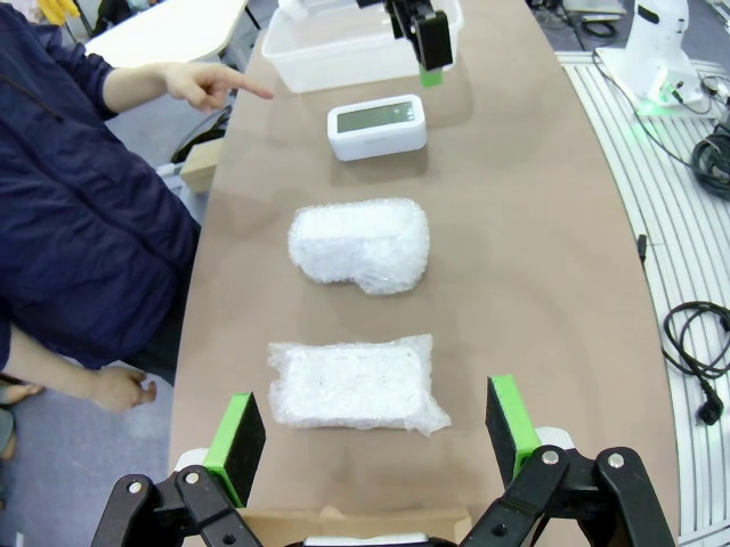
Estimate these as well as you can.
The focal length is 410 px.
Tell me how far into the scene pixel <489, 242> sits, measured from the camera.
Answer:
49.0 cm.
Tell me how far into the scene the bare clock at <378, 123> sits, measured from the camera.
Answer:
54.5 cm.
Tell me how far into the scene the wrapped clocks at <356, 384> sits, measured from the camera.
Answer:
39.4 cm.
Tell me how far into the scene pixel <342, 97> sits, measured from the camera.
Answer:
65.0 cm.
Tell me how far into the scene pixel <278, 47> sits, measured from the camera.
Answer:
63.7 cm.
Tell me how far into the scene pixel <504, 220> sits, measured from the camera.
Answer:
49.8 cm.
